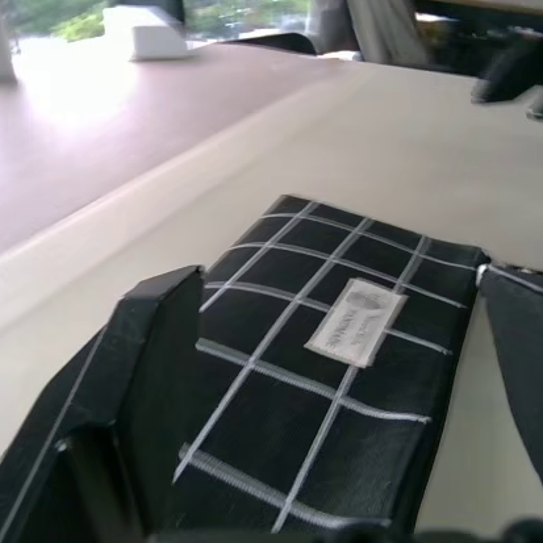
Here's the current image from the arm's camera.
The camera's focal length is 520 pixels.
Any idea how wide the white label is?

Approximately 1 inch.

what depth is the white label at

Approximately 9 inches.

